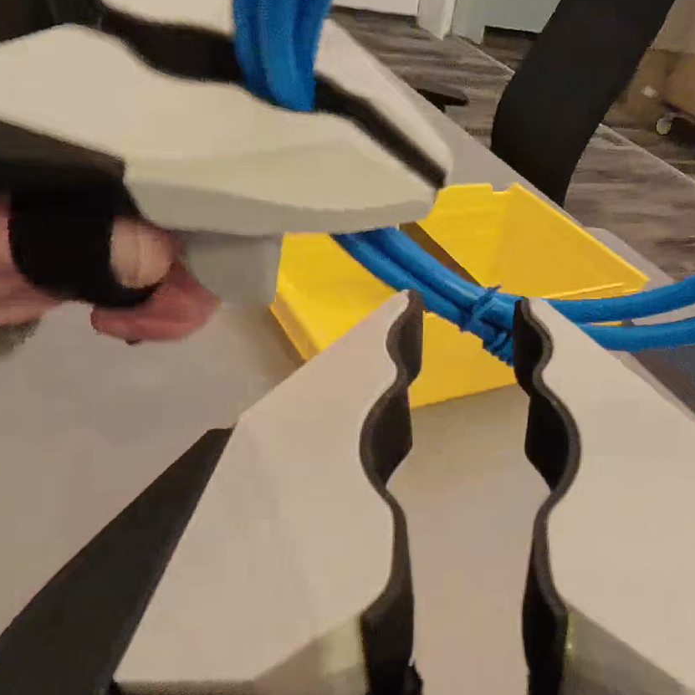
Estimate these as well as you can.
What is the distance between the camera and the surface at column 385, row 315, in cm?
It's about 12.2 cm away.
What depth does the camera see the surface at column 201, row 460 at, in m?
Maybe 0.094 m.
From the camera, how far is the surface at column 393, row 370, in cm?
About 10.7 cm.
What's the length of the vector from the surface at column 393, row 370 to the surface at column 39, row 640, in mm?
Around 57 mm.
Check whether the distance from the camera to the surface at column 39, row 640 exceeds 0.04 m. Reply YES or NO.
YES
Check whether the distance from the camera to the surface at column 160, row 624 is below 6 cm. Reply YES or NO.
NO
